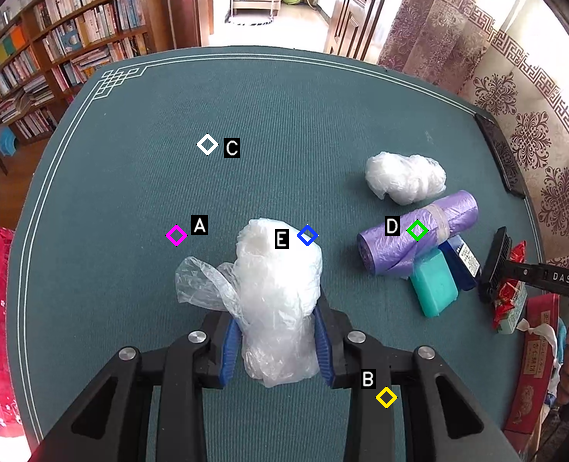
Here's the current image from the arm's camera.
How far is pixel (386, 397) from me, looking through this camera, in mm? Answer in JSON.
{"result_mm": 47}
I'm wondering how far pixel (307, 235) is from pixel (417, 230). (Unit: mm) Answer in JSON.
{"result_mm": 82}
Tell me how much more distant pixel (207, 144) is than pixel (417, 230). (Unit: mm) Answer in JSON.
{"result_mm": 47}
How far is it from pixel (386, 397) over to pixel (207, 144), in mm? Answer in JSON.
{"result_mm": 215}
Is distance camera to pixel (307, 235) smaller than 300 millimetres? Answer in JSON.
{"result": true}
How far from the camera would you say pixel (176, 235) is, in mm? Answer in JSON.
{"result_mm": 166}
